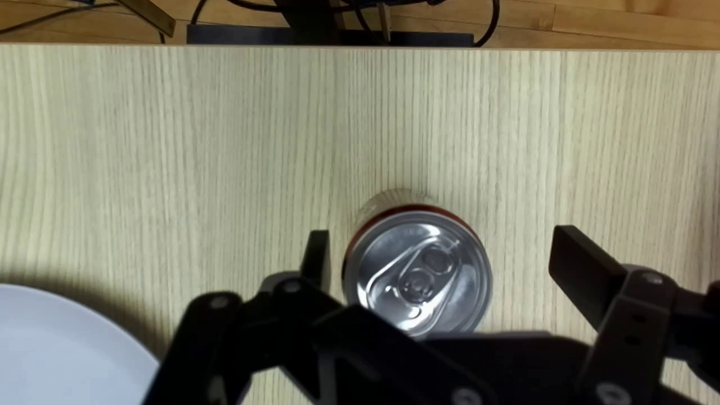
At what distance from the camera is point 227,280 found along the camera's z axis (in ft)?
0.864

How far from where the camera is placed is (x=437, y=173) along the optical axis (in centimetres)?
25.6

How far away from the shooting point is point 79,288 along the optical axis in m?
0.266

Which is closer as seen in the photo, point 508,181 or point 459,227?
point 459,227

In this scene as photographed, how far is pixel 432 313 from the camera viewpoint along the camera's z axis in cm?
15.3

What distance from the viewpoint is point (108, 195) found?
260mm

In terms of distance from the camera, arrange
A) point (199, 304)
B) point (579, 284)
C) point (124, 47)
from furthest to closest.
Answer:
point (124, 47), point (579, 284), point (199, 304)

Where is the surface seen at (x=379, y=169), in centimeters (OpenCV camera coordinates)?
(1.0, -2.1, 25.6)

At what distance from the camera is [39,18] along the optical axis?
104.9 cm

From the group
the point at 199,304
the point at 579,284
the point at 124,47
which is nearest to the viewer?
the point at 199,304

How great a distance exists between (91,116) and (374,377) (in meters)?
0.260

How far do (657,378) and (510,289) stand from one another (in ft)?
0.622

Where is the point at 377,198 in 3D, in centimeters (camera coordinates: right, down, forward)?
(0.8, -0.3, 23.2)

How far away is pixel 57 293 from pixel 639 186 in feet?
1.227

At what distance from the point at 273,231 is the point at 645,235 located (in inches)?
9.11

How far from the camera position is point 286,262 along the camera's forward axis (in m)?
0.261

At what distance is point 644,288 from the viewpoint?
114 mm

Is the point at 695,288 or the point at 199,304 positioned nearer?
the point at 199,304

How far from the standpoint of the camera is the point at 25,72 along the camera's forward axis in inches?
10.04

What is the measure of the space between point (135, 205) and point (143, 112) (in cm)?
5.9

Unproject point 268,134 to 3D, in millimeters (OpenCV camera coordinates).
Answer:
(-59, -42, 255)

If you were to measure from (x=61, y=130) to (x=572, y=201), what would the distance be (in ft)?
1.053

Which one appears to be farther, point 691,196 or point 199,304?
point 691,196
